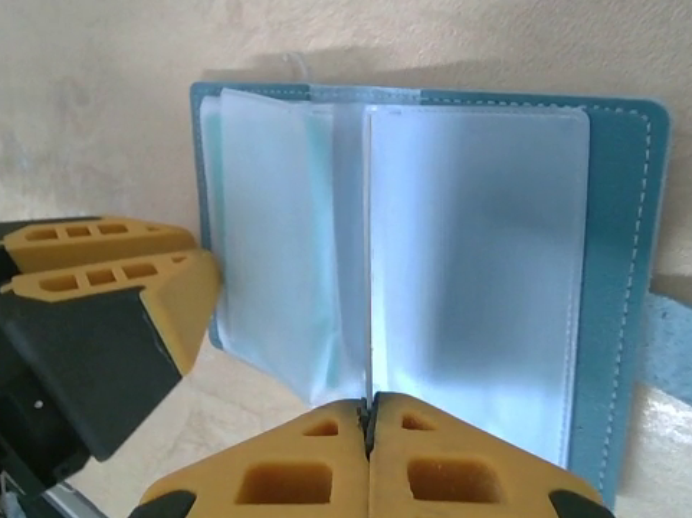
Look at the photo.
**Which is at less depth: the card holder near (616, 252) or pixel (32, 128)?
1: pixel (32, 128)
2: the card holder near (616, 252)**
2

**Let me know how far beyond pixel (377, 494) pixel (554, 166) sits along the viewing direction.
1: 5.9 cm
2: 10.6 cm
3: 3.3 cm
4: 18.8 cm**
1

**Give the 3D distance separating pixel (248, 287) and the card holder near (616, 252).
1: 5.9 cm
2: 25.4 cm
3: 12.3 cm
4: 52.6 cm**
3

**Pixel (42, 153) vs pixel (302, 137): is the first one farther from the camera?
1: No
2: Yes**
2

**depth from camera for pixel (248, 287)
1: 20.1 cm
2: 34.5 cm**
1

**10 cm — is pixel (501, 2) closer than that to the camera?
1: No
2: Yes**
1

